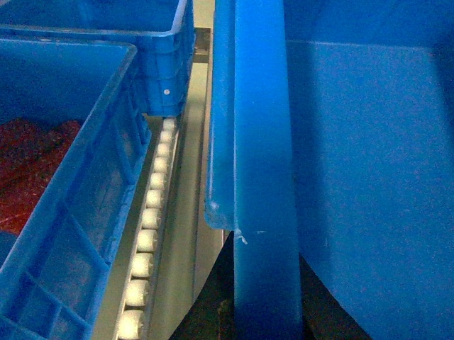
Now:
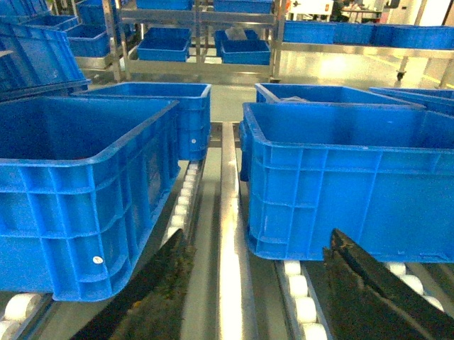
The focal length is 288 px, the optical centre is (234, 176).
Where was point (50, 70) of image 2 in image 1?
out of view
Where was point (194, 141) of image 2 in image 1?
[167, 92]
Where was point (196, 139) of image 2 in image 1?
[170, 90]
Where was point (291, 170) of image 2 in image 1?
hidden
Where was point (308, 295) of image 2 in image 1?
out of view
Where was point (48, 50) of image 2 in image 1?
out of view
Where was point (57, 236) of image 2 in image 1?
out of view
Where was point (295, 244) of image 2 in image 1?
hidden
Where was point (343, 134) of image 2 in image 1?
hidden
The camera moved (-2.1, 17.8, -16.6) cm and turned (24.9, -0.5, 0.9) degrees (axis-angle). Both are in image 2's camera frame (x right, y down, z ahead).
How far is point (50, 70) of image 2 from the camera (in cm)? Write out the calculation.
In image 1: out of view, so can't triangulate
Depth by eye ≈ 84.6 cm
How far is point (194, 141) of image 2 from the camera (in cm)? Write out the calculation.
In image 1: (167, 92)
Lens distortion: small
With the camera's turn undone = (167, 92) rotated by (-24.9, 0.5, -0.9) degrees = (171, 221)
Parallax in y = 221 - 141 = 80 px
Pixels from centre = 221 - 176 = 45 px
Depth = (focal length * move down - pixels from centre * move ahead) / parallax = (288 * 17.8 - 45 * (-16.6)) / 80 = (5126.4 - (-747)) / 80 = 5873.4 / 80 = 73.4 cm
